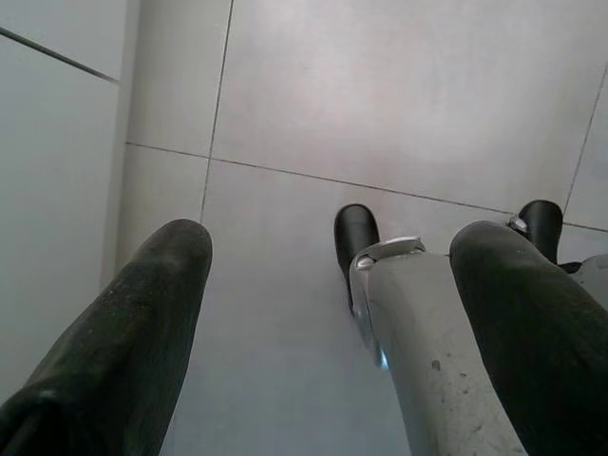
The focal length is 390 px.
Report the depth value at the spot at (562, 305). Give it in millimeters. 66
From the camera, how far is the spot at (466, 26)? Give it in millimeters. 575
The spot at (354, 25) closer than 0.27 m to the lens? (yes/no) No.
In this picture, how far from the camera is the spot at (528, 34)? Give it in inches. 22.6
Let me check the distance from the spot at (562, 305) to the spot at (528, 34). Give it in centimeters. 65.6
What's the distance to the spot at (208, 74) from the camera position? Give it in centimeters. 60.0
